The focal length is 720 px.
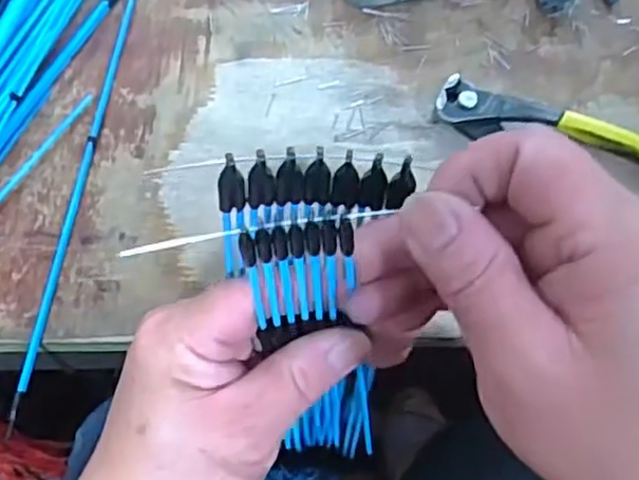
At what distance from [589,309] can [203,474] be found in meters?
0.127

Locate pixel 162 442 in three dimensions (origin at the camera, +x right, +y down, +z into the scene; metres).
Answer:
(-0.049, 0.063, 0.223)

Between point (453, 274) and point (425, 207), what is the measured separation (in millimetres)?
18

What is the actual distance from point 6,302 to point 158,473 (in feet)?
0.482

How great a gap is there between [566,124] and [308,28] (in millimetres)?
149

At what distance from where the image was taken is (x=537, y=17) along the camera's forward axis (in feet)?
1.391

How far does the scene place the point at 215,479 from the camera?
0.226m

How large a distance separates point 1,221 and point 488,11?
0.293 metres

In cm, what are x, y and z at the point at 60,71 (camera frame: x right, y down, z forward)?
(-14.0, -9.1, 38.2)

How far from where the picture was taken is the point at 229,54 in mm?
396

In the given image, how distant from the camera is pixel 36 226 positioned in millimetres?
345

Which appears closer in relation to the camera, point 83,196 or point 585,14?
point 83,196

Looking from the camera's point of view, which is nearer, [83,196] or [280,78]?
[83,196]

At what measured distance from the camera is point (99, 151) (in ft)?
1.195

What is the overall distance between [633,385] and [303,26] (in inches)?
11.65

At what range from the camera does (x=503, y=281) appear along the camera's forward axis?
180 mm

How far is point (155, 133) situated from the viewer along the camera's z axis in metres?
0.371

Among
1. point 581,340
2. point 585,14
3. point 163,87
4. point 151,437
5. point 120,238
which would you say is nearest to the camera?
point 581,340

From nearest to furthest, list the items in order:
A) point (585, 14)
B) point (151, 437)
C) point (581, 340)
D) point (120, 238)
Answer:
point (581, 340)
point (151, 437)
point (120, 238)
point (585, 14)

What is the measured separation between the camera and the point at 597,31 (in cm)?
42.3

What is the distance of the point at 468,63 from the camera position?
40.2cm

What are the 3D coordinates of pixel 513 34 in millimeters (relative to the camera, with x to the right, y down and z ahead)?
(111, -118, 417)

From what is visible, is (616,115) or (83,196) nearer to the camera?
(83,196)
